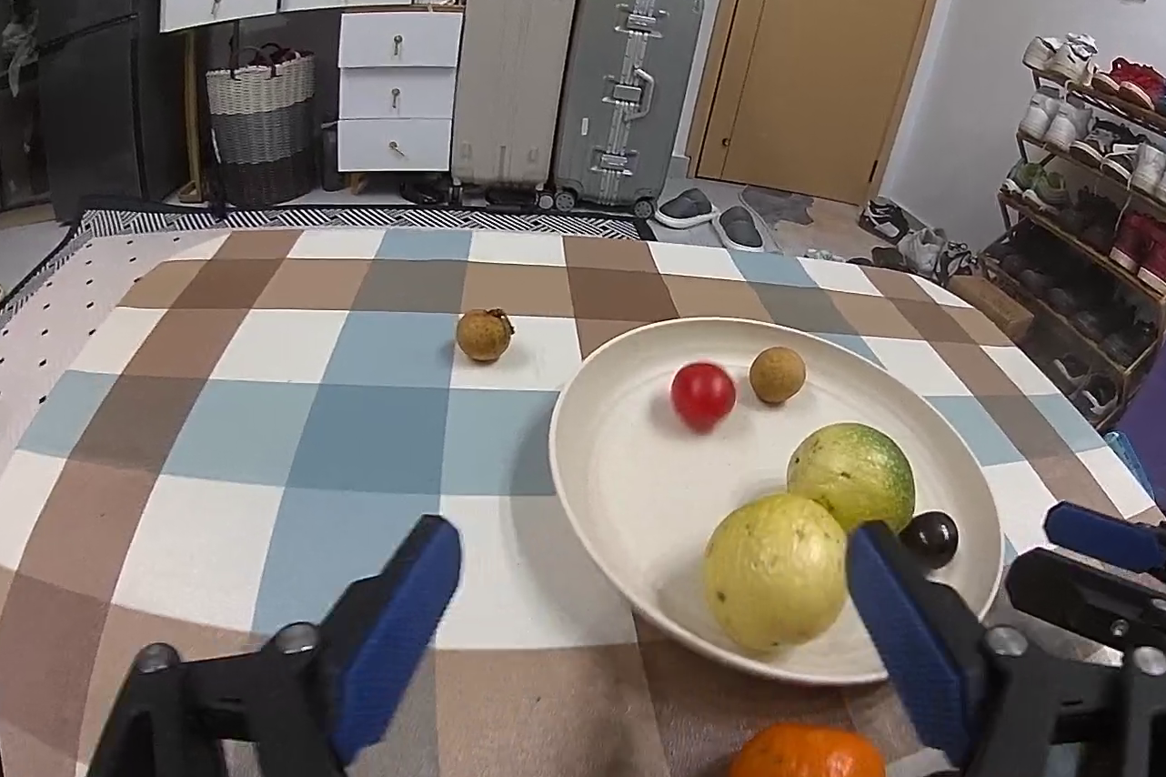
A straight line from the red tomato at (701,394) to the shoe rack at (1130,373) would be 143.2cm long.
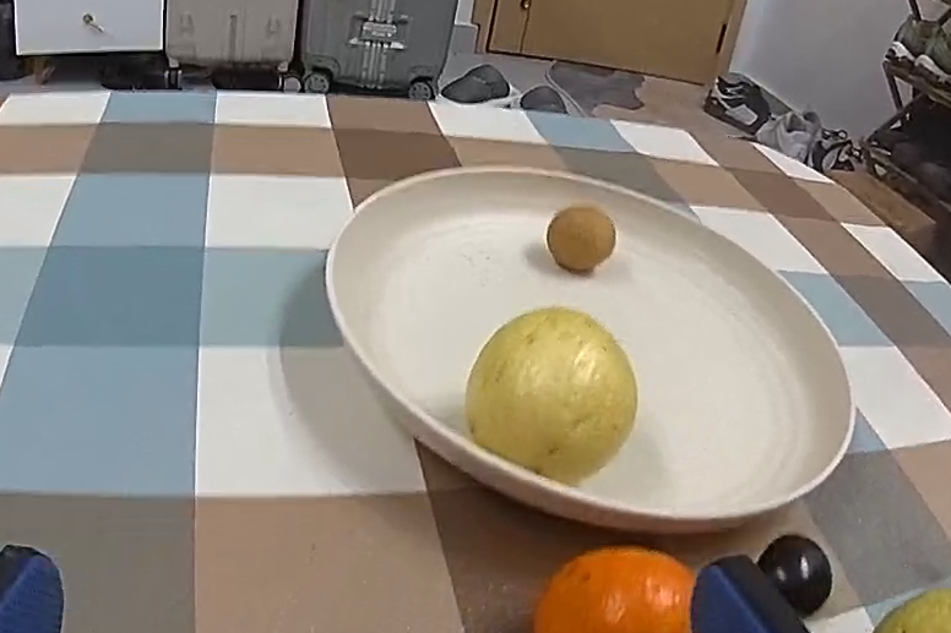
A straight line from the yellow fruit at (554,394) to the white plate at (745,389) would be 12.1cm long.
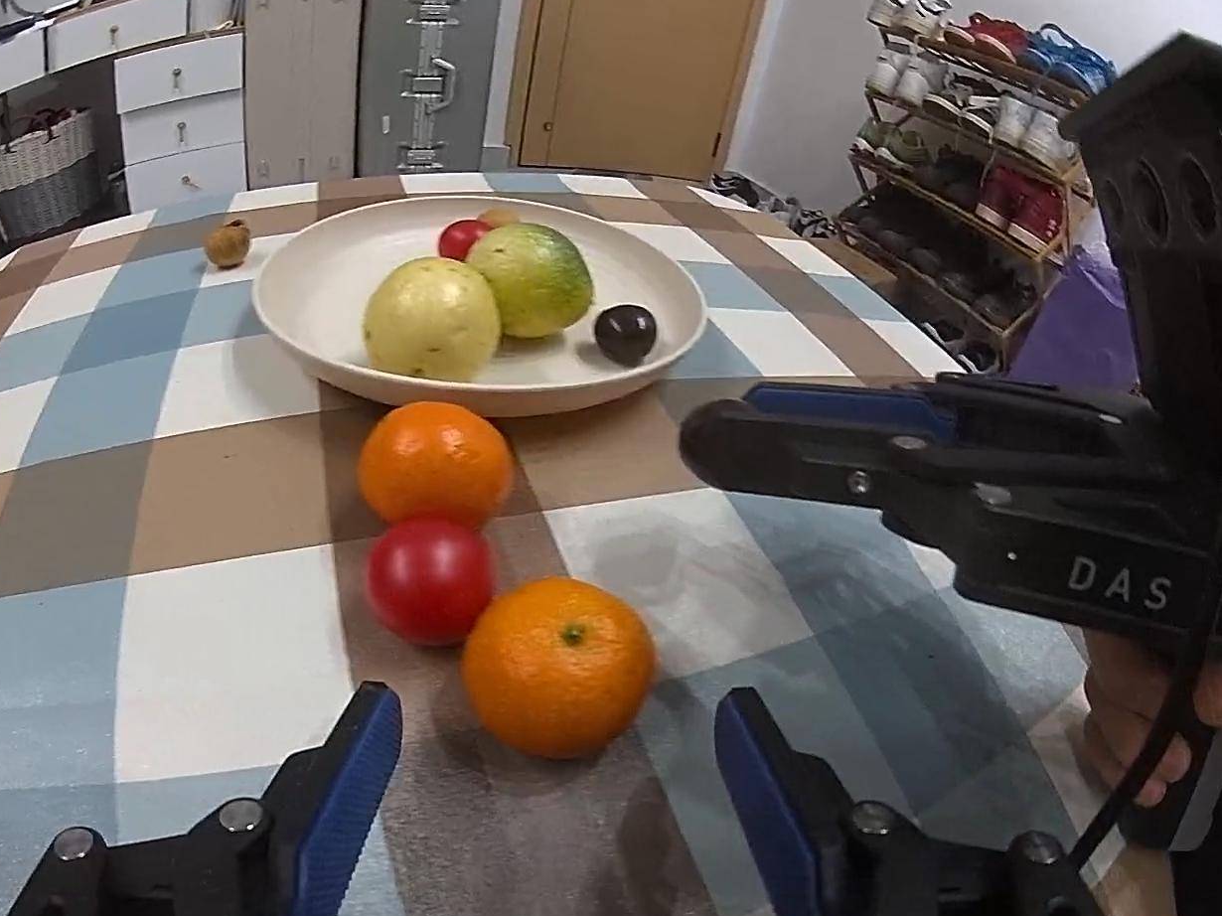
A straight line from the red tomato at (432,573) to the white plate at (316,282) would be 19.8cm long.
